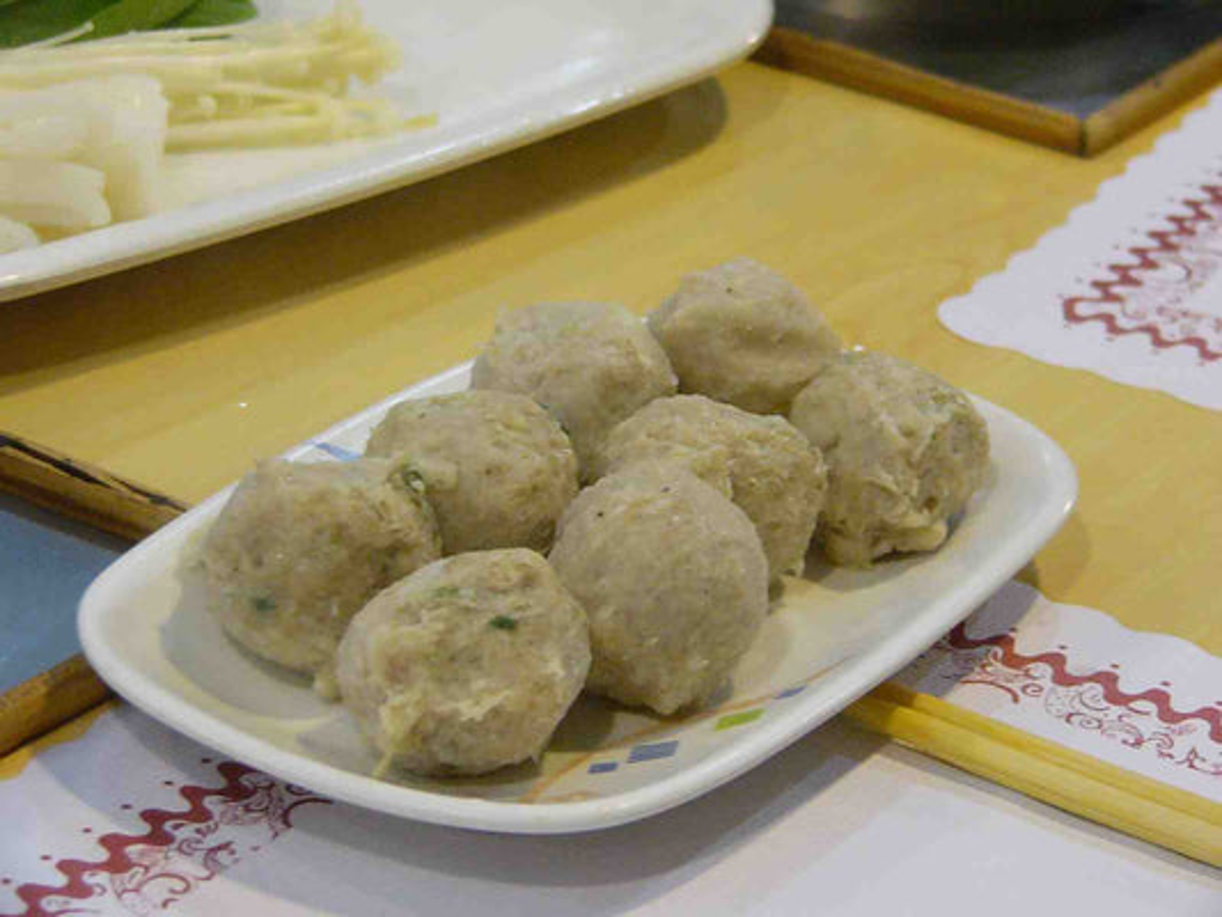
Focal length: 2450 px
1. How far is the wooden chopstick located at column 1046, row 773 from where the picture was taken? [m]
Maybe 0.441 metres.
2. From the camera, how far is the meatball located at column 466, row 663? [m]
0.410 metres, roughly.
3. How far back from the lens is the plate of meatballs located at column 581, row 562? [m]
It's 0.434 metres away.
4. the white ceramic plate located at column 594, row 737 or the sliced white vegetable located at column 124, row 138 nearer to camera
The white ceramic plate sits closer.
